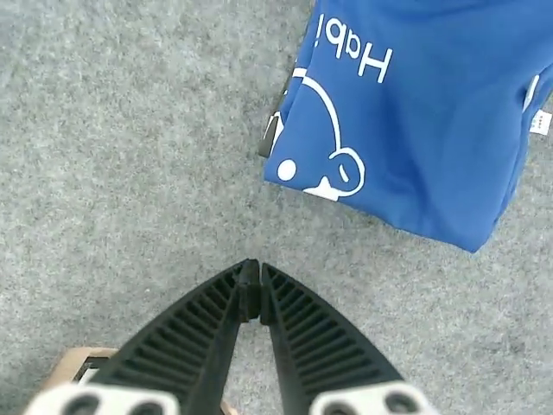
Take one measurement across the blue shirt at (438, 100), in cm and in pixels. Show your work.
Actual size ≈ 13.9 cm
Endpoints: (299, 50), (529, 133)
Apparent size = √((529 - 299)² + (133 - 50)²) = 245 px
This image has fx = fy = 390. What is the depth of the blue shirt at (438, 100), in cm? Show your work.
Depth = focal length · actual size / apparent size = 390 · 13.9 / 245 = 22.1 cm
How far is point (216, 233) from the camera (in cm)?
25.7
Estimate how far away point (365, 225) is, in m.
0.271
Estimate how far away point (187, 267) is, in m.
0.259
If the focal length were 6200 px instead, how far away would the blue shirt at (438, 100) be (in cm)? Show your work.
Depth = focal length · actual size / apparent size = 6200 · 13.9 / 245 = 351.8 cm
